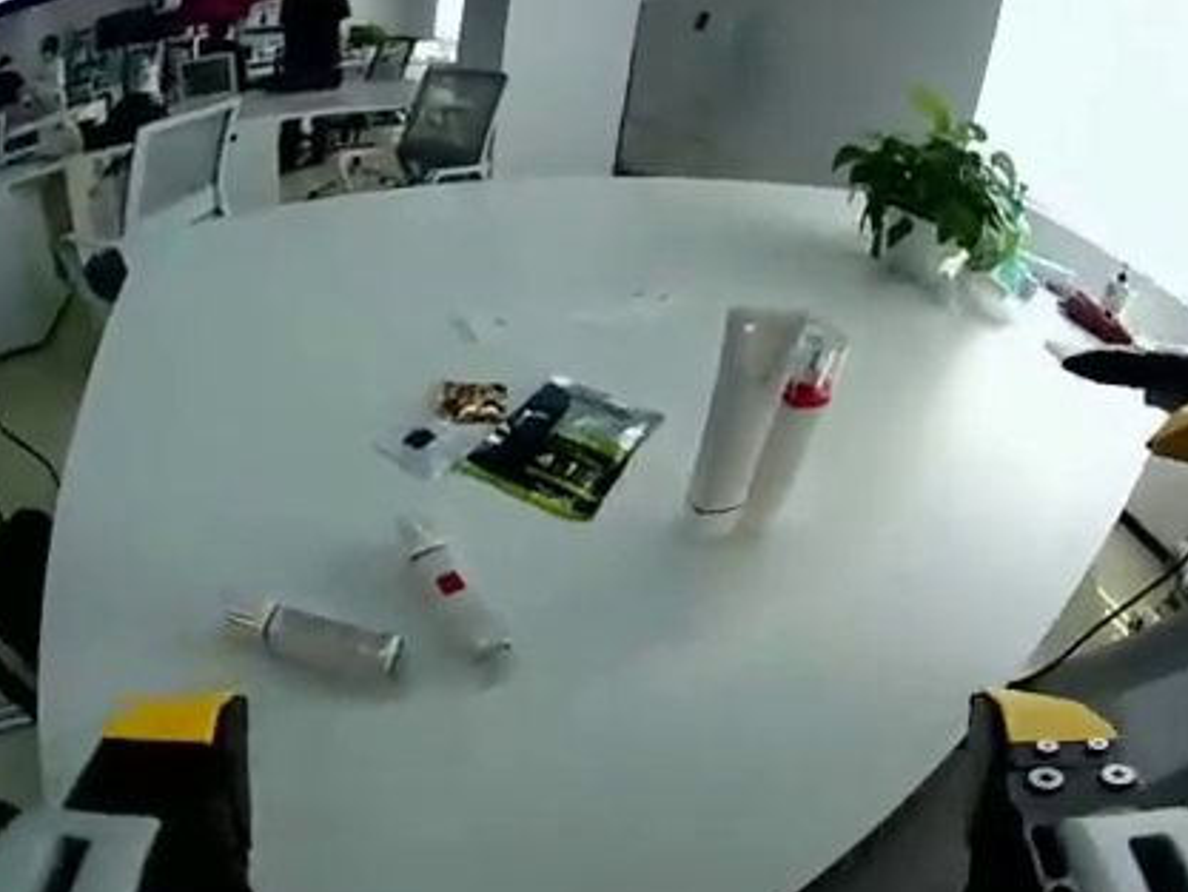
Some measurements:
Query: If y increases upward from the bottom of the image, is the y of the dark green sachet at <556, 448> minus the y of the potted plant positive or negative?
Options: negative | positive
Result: negative
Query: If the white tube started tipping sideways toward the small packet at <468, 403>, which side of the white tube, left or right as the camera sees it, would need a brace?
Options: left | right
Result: left
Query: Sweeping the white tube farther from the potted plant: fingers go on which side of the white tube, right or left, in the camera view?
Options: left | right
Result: right
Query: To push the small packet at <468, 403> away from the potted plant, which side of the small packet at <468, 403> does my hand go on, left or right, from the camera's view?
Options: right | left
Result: right
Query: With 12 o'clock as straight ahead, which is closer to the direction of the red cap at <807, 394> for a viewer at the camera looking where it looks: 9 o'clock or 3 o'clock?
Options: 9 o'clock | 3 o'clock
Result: 3 o'clock
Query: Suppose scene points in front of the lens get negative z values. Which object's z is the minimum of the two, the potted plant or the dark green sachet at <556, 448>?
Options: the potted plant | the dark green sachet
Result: the potted plant
